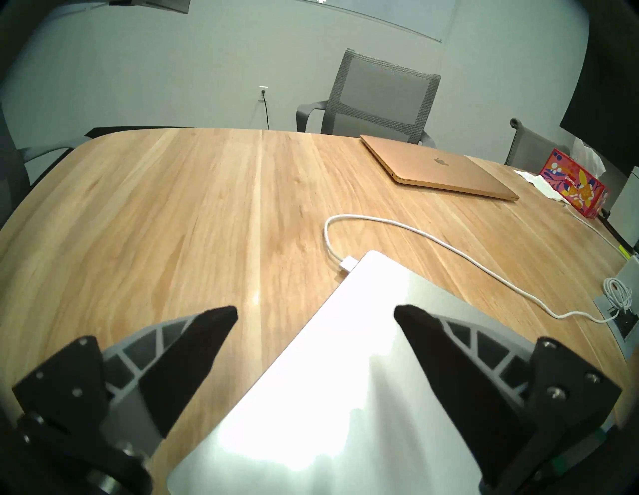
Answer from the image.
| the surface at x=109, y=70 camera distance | 57.3in. |
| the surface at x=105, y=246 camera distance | 7.5in. |
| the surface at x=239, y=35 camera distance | 61.0in. |
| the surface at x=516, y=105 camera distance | 84.6in. |
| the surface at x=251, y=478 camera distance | 3.7in. |
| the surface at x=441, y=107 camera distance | 84.0in. |
